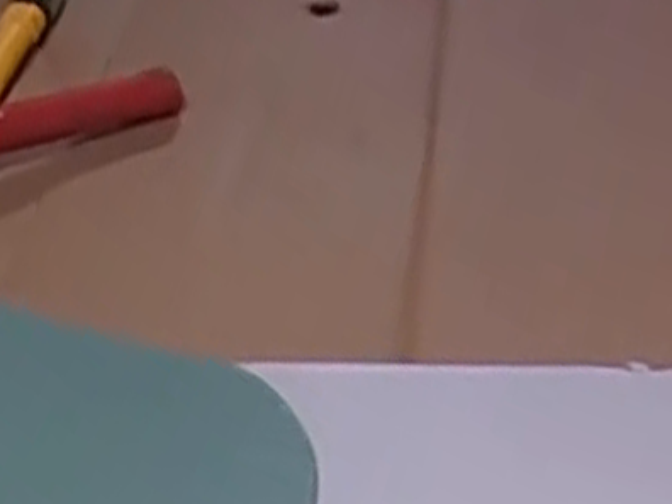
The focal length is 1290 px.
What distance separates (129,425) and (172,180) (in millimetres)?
214

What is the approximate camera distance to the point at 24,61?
2.540 ft

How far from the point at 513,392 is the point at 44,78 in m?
0.40

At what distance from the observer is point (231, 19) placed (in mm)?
786

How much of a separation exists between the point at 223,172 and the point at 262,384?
21.2cm

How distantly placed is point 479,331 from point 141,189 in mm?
196

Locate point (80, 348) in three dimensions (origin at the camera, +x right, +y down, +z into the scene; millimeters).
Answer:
(-104, 40, 532)

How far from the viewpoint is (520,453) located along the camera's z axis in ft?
1.62

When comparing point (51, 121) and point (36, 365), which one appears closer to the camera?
point (36, 365)

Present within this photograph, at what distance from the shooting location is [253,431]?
508 millimetres

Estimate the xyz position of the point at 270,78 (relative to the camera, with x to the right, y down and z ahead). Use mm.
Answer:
(-36, -97, 729)

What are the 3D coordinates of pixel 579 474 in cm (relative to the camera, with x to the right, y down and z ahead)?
(9.3, 8.5, 48.9)

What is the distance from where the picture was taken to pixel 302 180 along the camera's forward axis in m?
0.70

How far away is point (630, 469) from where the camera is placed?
494mm

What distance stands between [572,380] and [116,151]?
0.31m

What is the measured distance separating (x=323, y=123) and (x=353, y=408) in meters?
0.23

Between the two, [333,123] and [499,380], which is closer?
[499,380]

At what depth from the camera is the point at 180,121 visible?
71.8 centimetres

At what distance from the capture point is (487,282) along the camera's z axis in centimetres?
66.3

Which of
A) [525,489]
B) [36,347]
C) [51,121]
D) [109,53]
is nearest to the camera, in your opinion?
[525,489]

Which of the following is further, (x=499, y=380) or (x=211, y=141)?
(x=211, y=141)

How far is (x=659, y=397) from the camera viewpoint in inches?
20.14

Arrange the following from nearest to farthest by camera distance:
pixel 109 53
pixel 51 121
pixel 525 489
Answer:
pixel 525 489, pixel 51 121, pixel 109 53
